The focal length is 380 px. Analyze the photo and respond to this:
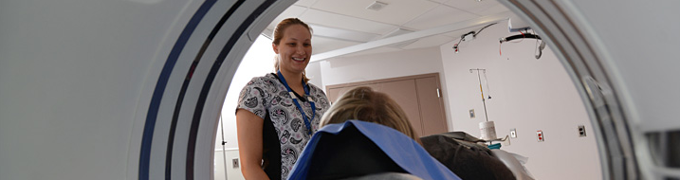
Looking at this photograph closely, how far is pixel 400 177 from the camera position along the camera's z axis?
500mm

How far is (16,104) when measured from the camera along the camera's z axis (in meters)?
0.34

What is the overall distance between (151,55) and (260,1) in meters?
0.12

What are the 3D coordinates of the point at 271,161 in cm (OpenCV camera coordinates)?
(-16, 17, 91)

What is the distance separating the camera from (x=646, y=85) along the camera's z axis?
0.26 metres

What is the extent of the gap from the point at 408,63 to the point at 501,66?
114 cm

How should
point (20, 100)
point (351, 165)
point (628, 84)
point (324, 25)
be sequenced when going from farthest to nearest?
point (324, 25) → point (351, 165) → point (20, 100) → point (628, 84)

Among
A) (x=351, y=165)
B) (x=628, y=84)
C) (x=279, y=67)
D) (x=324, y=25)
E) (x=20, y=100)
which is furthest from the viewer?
(x=324, y=25)

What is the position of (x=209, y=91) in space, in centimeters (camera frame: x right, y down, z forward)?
(-15, 0, 45)

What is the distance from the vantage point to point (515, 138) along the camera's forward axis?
3.55m

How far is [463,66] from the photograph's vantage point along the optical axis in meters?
4.12

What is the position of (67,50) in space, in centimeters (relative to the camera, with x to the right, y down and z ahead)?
(-24, -4, 34)

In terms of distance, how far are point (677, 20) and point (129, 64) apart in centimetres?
42

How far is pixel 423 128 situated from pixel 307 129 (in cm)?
368

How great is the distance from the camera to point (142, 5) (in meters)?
0.35

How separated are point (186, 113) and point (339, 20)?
298 centimetres

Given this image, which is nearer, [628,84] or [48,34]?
[628,84]

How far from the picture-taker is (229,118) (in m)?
3.51

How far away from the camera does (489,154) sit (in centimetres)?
100

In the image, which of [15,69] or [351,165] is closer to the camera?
[15,69]

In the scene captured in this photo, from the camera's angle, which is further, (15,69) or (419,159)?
(419,159)

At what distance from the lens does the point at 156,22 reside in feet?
1.16

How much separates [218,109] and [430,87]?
13.6ft
